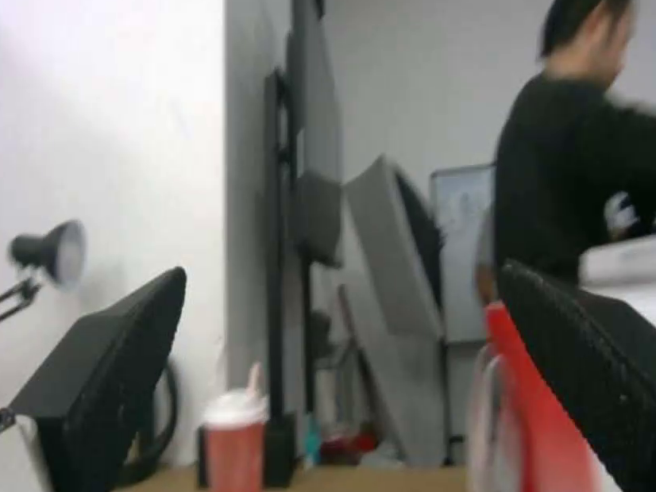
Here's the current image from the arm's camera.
[INFO] depth of pixel (x=399, y=81) (centimetres): 325.0
[INFO] depth of pixel (x=195, y=146) (centimetres): 99.9
[INFO] depth of pixel (x=424, y=104) (centimetres): 320.2
